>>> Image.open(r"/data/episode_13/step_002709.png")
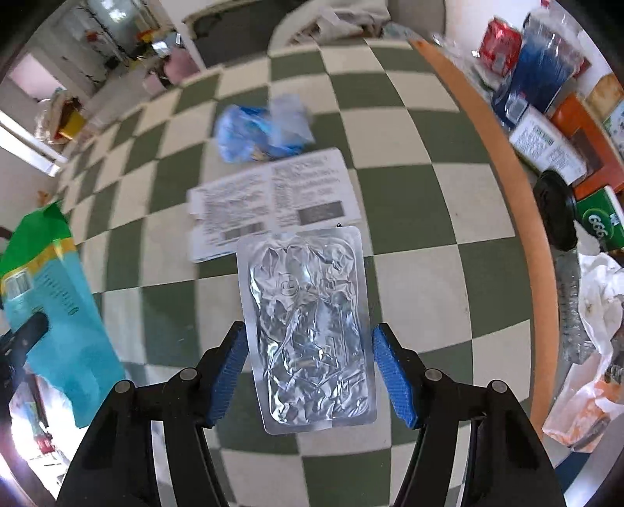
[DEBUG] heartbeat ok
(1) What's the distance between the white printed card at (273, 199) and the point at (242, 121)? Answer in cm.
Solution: 8.5cm
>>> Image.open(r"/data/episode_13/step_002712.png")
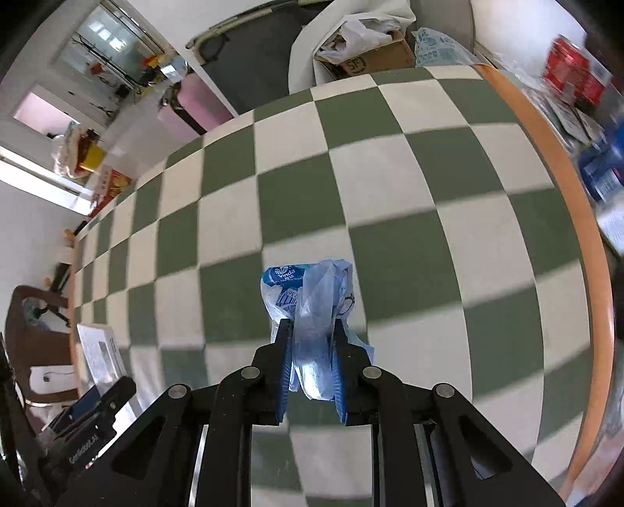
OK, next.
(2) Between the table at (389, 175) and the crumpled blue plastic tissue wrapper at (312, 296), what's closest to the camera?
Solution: The crumpled blue plastic tissue wrapper
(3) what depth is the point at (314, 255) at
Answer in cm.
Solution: 18.9cm
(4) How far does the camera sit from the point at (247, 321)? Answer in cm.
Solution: 19.5cm
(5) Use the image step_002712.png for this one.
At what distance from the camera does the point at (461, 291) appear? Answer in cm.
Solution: 15.1cm
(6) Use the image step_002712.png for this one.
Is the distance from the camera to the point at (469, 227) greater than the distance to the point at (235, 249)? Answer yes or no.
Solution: No
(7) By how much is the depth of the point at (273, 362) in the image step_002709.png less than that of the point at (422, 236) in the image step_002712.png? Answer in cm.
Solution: 6.0cm
